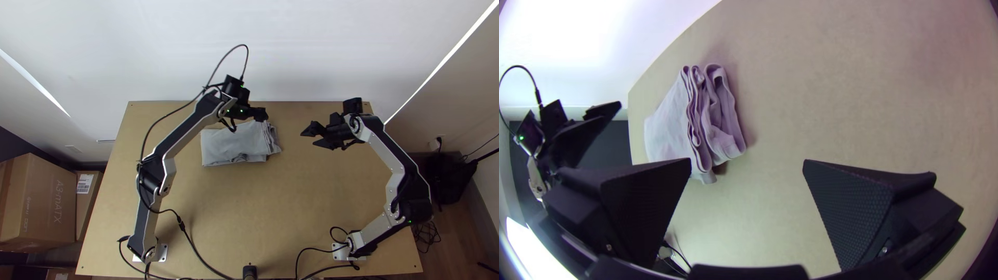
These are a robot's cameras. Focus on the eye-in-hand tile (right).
Operator: The stacked folds @ (694,125) from the spot at (842,30), distance?
Robot: Best guess: 24 cm.
Operator: Of the spot at (729,47) and the spot at (779,47), which sits deeper in the scene?
Robot: I'd go with the spot at (729,47).
Operator: So how far away from us is the stacked folds @ (694,125) in this picture?
Robot: The camera is 26 cm from the stacked folds @ (694,125).
Operator: In this photo, does the spot at (842,30) lie less than 28 cm from the point the shot was taken from?
Robot: yes
